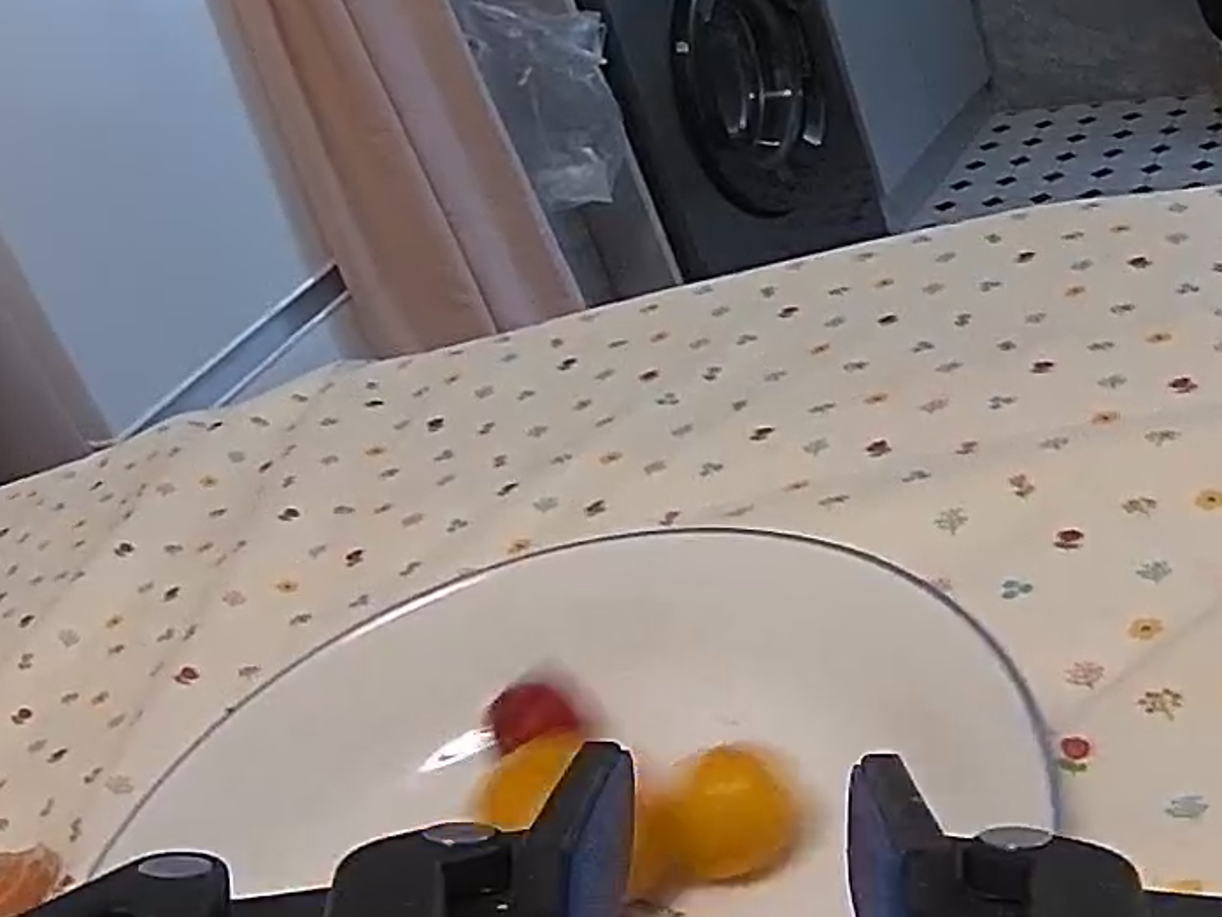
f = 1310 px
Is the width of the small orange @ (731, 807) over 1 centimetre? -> Yes
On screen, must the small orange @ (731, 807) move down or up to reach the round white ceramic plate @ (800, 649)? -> up
